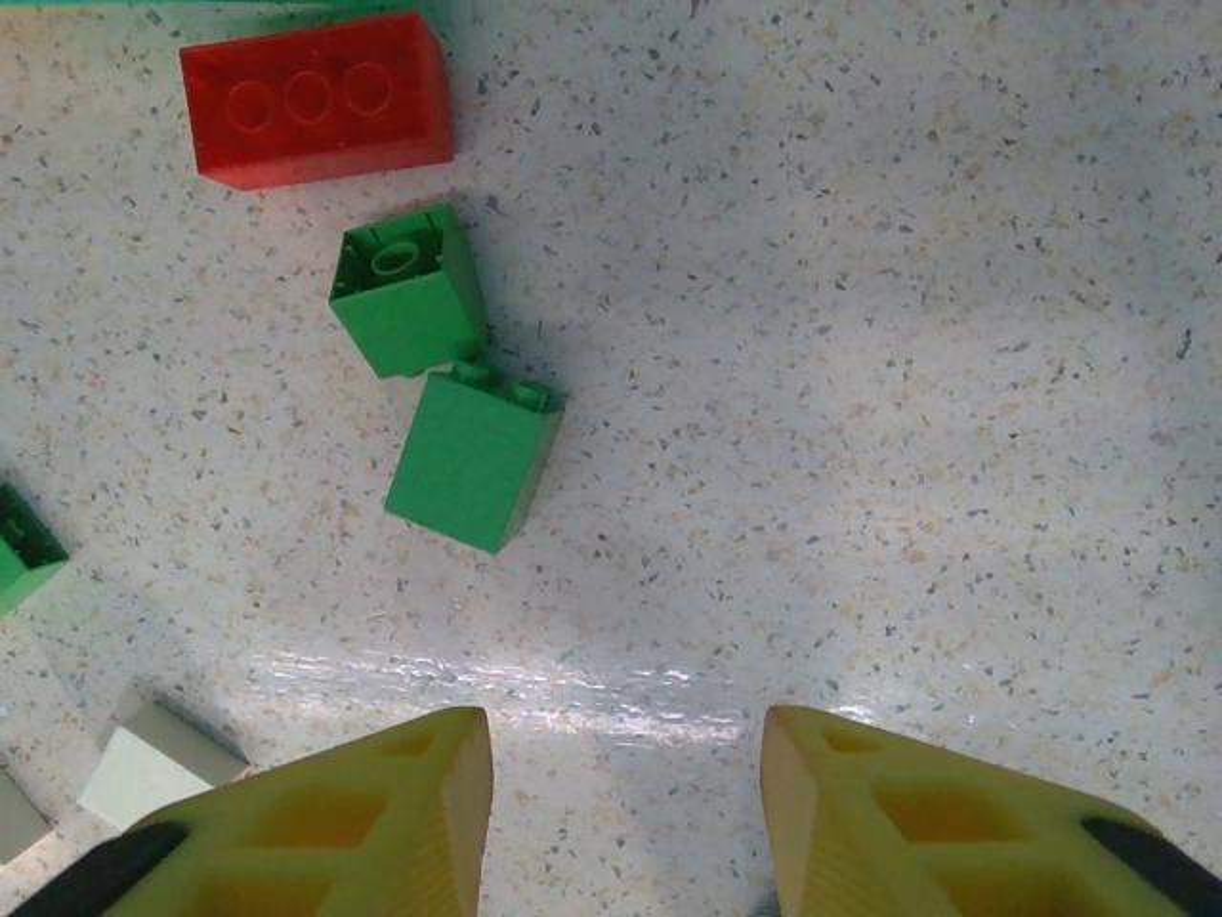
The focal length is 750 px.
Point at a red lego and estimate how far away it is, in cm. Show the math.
Pixel: (333, 100)
Opposite edges: (192, 124), (445, 83)
Span in the image = √((445 − 192)² + (124 − 83)²) = 256 px
True span ≈ 6.6 cm
Depth = focal length × true span ÷ span in the image = 750 × 6.6 ÷ 256 = 19.3 cm
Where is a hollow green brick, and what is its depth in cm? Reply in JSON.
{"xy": [31, 554], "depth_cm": 23.2}
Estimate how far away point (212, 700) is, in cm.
23.9
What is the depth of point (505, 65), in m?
0.205
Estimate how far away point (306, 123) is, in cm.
19.0
